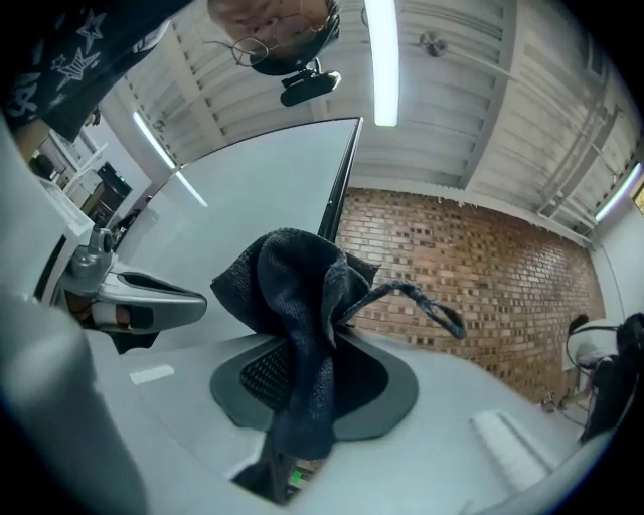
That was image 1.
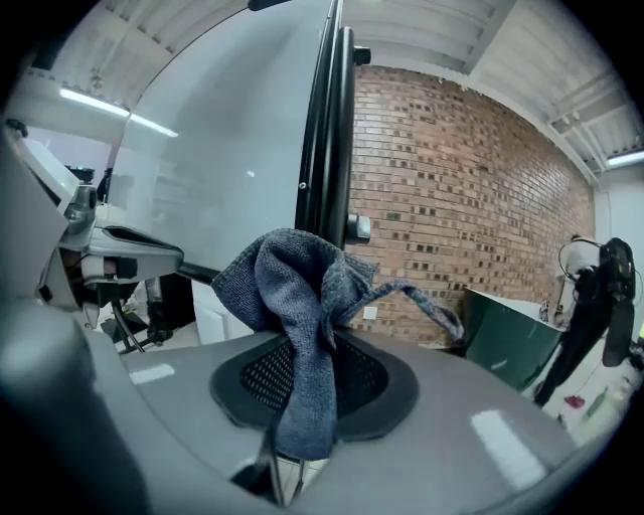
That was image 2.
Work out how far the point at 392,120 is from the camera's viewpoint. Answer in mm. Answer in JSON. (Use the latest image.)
{"result_mm": 739}
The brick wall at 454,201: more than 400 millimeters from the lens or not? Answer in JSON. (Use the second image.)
{"result": true}
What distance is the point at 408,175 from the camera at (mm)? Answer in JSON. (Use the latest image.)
{"result_mm": 782}
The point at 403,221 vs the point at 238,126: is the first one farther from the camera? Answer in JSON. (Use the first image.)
{"result": false}
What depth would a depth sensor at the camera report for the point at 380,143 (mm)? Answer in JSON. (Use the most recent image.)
{"result_mm": 783}
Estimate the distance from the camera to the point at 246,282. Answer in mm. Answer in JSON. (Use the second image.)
{"result_mm": 94}
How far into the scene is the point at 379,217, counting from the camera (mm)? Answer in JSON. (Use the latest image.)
{"result_mm": 853}
